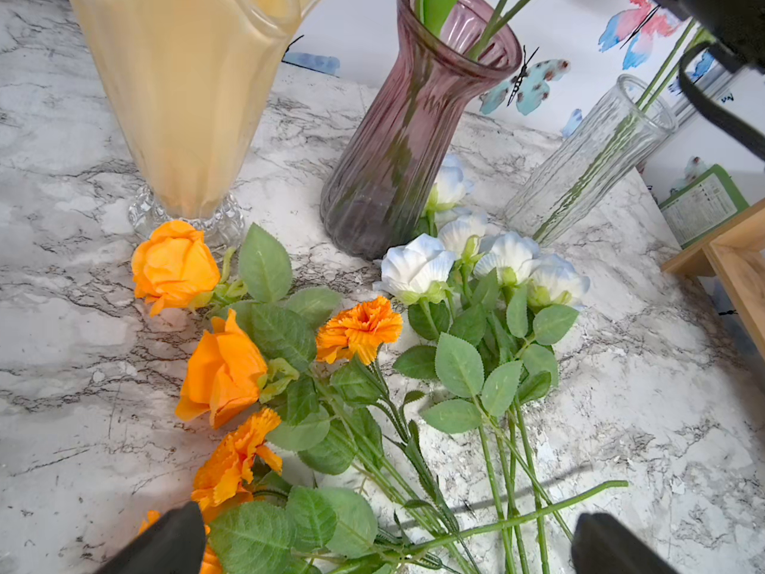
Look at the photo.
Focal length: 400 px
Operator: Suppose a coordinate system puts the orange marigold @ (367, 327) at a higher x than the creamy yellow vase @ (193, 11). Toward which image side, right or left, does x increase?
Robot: Right
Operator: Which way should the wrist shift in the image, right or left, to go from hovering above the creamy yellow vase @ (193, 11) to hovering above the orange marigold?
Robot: Right
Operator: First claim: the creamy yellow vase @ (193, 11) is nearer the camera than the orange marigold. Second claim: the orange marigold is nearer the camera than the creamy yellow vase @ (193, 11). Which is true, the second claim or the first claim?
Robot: The first claim
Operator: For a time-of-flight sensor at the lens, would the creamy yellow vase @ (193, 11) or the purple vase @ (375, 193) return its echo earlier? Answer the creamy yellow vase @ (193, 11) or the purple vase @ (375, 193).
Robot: The creamy yellow vase
